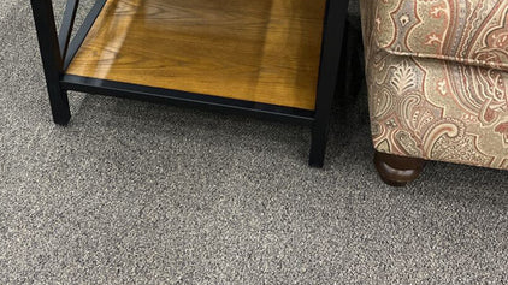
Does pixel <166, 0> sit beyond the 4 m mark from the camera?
No
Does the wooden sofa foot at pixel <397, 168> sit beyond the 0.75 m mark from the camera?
Yes
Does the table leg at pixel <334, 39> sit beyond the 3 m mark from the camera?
No
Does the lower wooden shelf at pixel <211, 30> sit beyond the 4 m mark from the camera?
No
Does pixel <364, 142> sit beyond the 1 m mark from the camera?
Yes
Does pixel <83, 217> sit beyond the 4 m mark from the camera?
No
